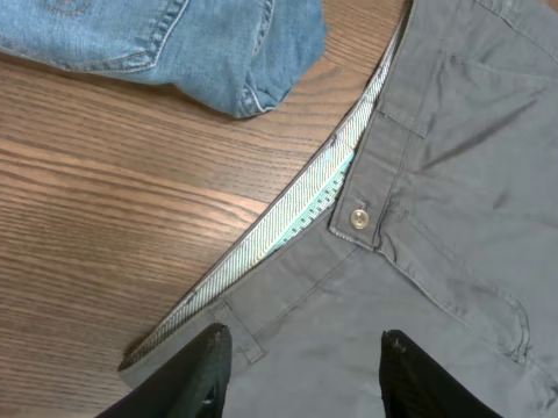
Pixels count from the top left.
[request] How far is the grey shorts near (x=491, y=244) laterally from where the fingertips are (inches)? Roughly is fine.
[reply] right 6
[request] How far should the end effector advance along its axis to be level with the grey shorts near (x=491, y=244) (inches)? Roughly is fine.
[reply] 9
